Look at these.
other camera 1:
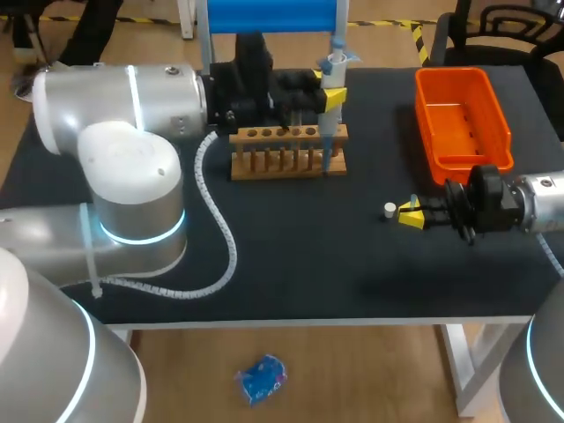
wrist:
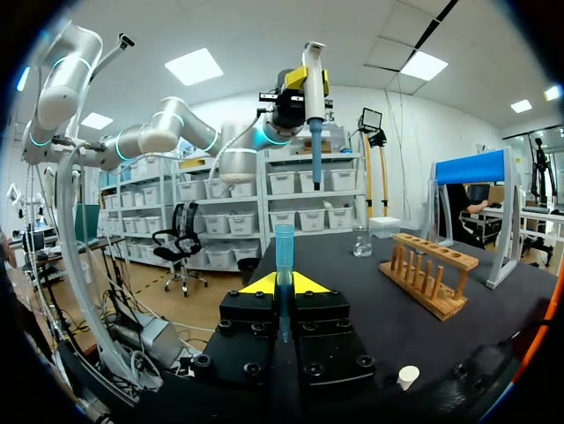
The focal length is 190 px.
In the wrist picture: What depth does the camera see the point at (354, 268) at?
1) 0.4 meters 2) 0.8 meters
1
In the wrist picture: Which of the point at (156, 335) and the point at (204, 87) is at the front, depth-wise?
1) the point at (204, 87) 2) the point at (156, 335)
2
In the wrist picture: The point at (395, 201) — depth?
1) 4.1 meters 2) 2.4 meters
2
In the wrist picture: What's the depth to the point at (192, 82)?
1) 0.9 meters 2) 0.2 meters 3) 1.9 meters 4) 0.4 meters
3
